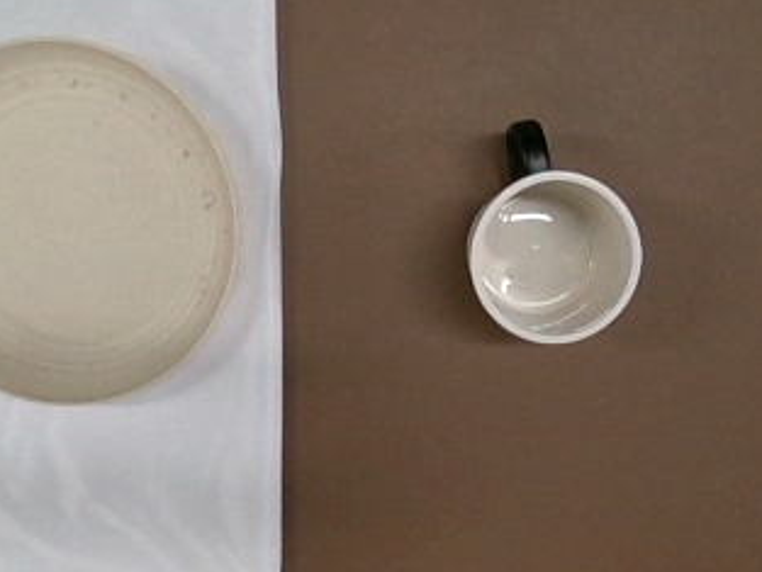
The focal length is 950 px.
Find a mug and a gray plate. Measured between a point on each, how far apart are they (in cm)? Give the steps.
Mug: at (558, 259), depth ≈ 60.0 cm
Gray plate: at (62, 220), depth ≈ 60.0 cm
Gap in the image plane ≈ 31.8 cm
Depth gap = 60.0 − 60.0 = 0.0 cm
Distance = √(gap in the image plane² + depth gap²) = √(31.8² + 0.0²) = 31.8 cm
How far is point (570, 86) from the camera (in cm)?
58.5
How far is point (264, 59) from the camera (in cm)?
58.3
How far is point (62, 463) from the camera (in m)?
0.64
